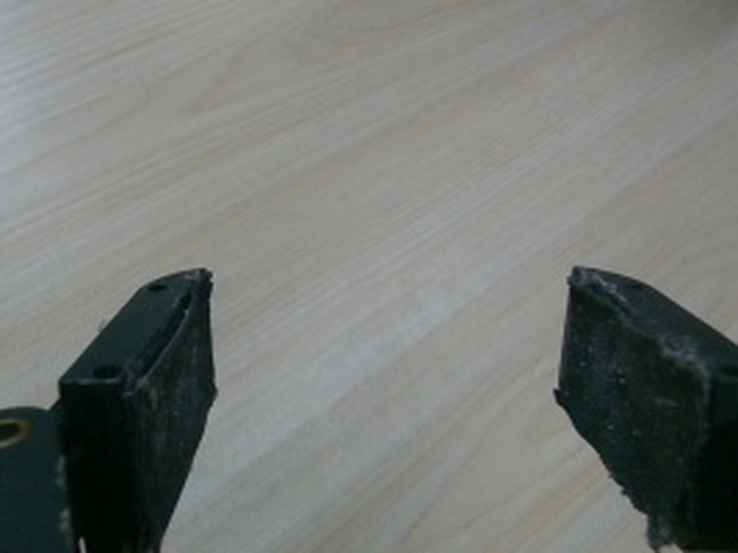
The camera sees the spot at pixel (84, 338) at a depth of 18.1 cm.
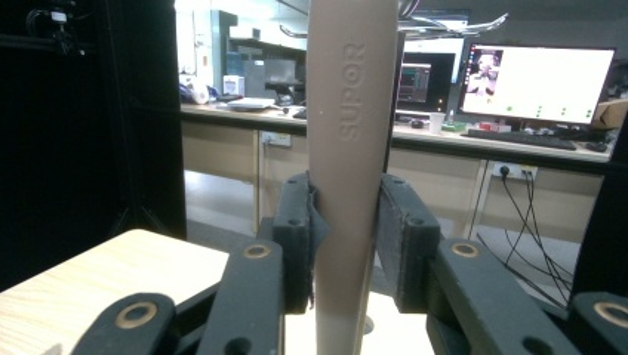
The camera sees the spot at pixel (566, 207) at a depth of 132.1 cm.
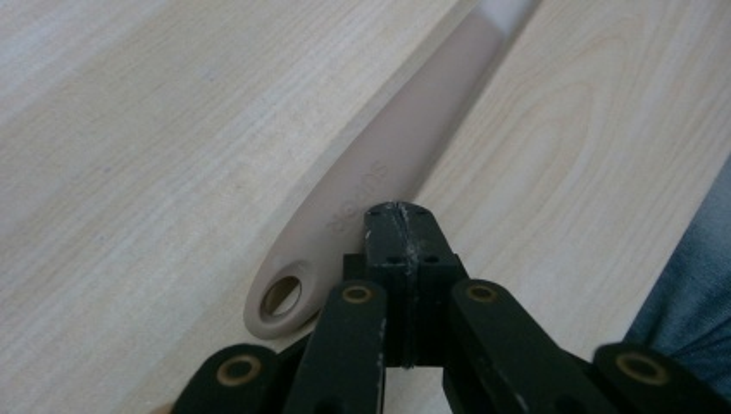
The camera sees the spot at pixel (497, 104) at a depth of 13.8 cm.
